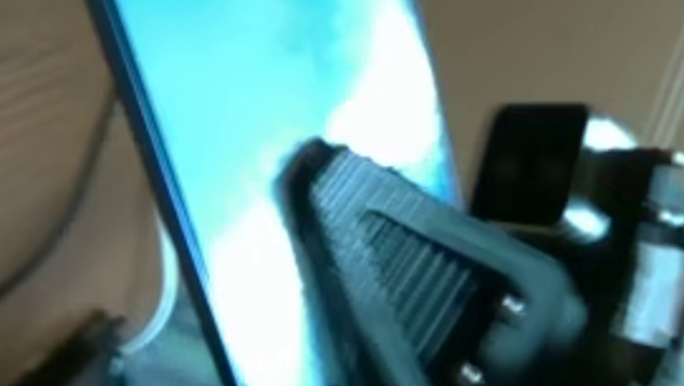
* **pixel (89, 245)-pixel (662, 235) closer to camera:** pixel (662, 235)
* **closer: pixel (649, 334) or pixel (523, 107):** pixel (649, 334)
* **distance from camera to pixel (362, 142) (centimeters):** 18.8
* **pixel (225, 245) camera distance (centimeters):** 16.6
* **line length pixel (362, 142) to pixel (523, 107) (centimeters):** 9.6
* **depth reading for pixel (405, 319) (centimeters):** 19.0
